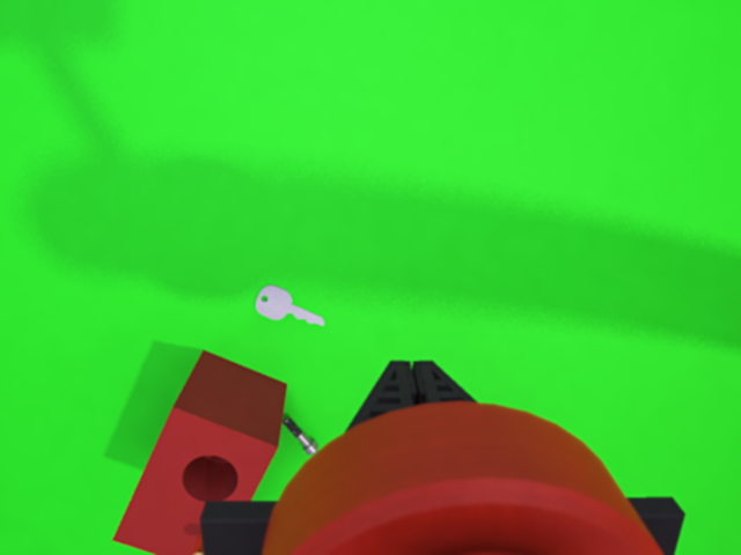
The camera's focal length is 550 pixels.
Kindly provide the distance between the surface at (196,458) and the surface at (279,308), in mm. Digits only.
93
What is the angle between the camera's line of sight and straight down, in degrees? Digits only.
16
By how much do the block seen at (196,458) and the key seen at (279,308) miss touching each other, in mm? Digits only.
36
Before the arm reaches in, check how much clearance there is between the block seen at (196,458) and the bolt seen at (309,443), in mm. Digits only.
7
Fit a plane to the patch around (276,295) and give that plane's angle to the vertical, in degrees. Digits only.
89
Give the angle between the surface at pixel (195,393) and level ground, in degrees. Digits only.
90
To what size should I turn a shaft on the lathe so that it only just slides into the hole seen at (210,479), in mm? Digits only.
27
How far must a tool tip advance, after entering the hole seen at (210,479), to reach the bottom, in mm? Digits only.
33
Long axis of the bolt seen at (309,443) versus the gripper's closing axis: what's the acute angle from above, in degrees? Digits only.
52
